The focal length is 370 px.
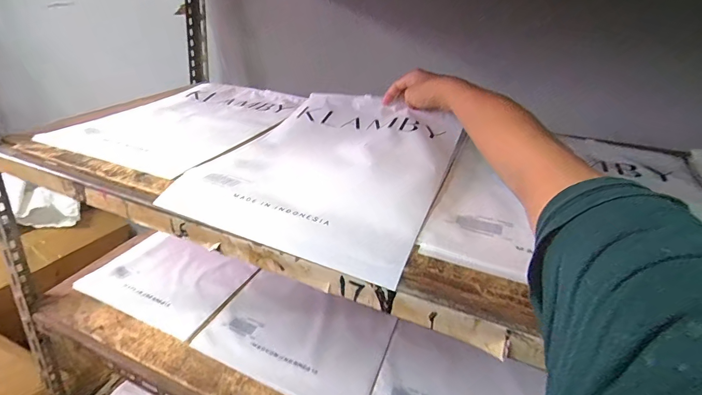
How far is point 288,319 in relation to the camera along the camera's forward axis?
682mm

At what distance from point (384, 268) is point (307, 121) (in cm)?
36.0

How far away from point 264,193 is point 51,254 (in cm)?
113.0

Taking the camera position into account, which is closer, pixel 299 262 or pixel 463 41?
pixel 299 262

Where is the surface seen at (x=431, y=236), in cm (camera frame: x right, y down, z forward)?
(8.3, 4.0, 39.1)

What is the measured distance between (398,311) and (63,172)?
471 mm

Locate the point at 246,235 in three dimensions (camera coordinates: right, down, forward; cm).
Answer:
(-11.1, 4.0, 38.6)

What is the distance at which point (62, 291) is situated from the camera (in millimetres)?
706

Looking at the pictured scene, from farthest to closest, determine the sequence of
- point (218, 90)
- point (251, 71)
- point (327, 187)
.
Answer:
point (251, 71) → point (218, 90) → point (327, 187)

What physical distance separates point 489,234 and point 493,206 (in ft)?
0.252

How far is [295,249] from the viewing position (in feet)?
1.215

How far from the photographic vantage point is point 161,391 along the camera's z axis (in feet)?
1.892

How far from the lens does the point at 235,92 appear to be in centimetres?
80.8

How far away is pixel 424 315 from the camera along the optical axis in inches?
13.24

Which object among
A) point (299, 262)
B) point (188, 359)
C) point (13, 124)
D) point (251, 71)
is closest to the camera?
point (299, 262)

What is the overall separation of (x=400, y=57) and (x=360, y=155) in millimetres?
483

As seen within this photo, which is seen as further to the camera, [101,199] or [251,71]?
[251,71]

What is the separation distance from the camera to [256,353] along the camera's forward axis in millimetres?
626

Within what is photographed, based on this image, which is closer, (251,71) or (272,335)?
(272,335)

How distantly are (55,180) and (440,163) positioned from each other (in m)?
0.525

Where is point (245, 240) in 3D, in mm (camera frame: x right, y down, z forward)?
(-111, 46, 387)

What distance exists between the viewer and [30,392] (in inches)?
30.28

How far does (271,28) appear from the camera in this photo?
3.126ft
